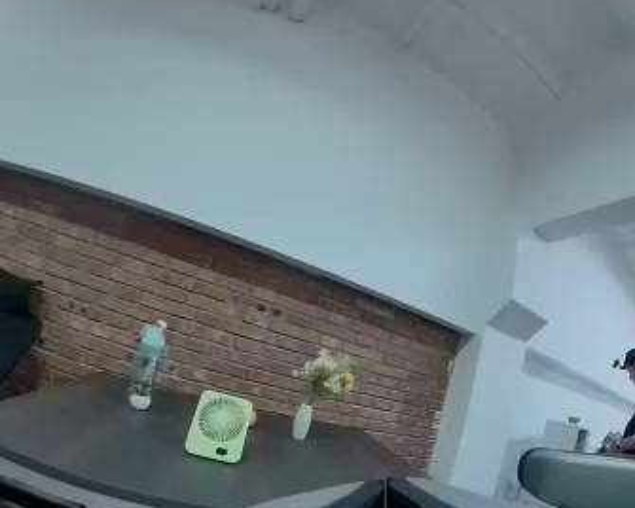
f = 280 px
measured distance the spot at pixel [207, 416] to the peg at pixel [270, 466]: Not found
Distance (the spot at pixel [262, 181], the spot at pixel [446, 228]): 98.4 cm
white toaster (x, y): White toaster not found
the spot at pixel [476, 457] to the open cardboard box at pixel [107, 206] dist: Not in this picture
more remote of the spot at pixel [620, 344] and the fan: The spot at pixel [620, 344]
